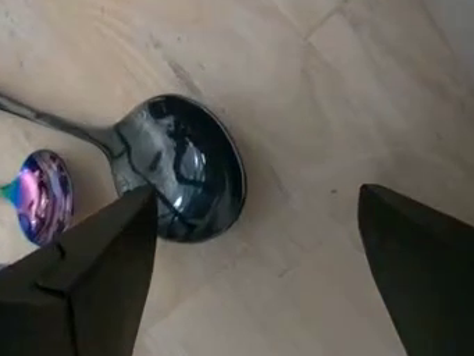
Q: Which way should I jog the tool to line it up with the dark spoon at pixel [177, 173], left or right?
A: The dark spoon at pixel [177, 173]? left.
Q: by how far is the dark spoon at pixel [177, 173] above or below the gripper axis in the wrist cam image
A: Jog 0.1 cm up.
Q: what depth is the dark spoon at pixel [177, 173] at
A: 12.1 cm or so.
